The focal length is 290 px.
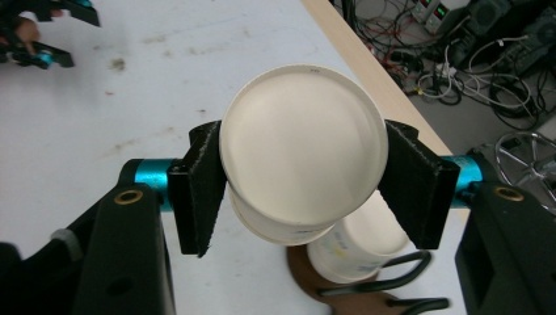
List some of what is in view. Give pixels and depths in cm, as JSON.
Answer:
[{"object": "white paper cup", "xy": [302, 158], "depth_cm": 9.7}]

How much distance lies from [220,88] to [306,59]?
0.15 meters

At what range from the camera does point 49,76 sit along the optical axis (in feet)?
1.34

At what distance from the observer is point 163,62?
44.0 cm

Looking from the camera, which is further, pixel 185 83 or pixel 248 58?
pixel 248 58

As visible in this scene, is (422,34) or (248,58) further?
(422,34)

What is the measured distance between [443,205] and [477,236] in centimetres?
1.1

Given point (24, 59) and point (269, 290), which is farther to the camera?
point (24, 59)

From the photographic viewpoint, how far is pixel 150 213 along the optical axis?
0.06 metres

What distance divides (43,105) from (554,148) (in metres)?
1.58

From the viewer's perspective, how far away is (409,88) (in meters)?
1.35

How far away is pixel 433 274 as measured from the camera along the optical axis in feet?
1.07

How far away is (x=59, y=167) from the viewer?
34.8 cm

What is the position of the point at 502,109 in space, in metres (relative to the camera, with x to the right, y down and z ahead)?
(1.063, -0.224, 1.334)

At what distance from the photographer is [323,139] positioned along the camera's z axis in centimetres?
9.9

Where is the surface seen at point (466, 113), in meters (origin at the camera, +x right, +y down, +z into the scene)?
(0.875, -0.202, 1.314)

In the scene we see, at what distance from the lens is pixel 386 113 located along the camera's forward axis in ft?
1.49

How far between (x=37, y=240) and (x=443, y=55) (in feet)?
5.54
